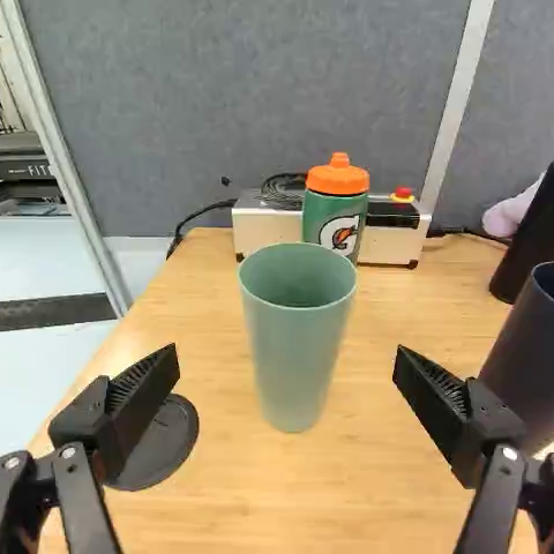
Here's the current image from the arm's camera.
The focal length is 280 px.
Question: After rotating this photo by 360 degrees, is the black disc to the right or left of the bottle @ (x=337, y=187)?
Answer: left

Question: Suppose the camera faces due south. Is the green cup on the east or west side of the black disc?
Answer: west

